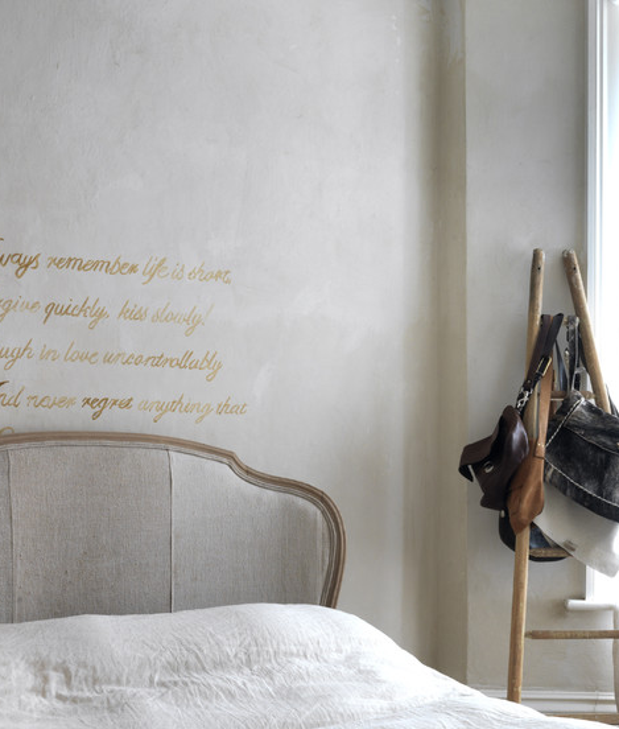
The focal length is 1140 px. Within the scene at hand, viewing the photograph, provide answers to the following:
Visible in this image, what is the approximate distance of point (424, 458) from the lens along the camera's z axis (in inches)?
155

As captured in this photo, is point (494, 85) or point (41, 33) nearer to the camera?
point (41, 33)

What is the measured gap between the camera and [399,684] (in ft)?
9.01

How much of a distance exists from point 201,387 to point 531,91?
1524 mm

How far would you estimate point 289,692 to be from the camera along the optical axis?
261cm

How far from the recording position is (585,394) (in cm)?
367

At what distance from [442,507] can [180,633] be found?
147 cm

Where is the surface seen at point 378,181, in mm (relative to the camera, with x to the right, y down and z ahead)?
(225, -607, 3890)

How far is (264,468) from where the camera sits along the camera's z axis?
356 cm

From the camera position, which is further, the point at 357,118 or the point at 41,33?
the point at 357,118

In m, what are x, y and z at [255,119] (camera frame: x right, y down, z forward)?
(-0.17, -0.76, 3.61)

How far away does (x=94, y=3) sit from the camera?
331 cm

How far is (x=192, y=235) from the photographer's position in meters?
3.46

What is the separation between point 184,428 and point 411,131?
4.43 feet

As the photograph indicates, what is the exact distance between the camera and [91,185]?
3265mm

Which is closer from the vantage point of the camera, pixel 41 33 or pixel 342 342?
pixel 41 33

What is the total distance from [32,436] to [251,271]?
3.01ft

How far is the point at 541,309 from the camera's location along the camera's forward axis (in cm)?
385

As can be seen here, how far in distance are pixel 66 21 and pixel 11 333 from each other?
90cm

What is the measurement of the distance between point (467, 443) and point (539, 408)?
400 mm

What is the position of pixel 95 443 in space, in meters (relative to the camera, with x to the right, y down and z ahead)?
(-0.59, 0.22, 3.13)
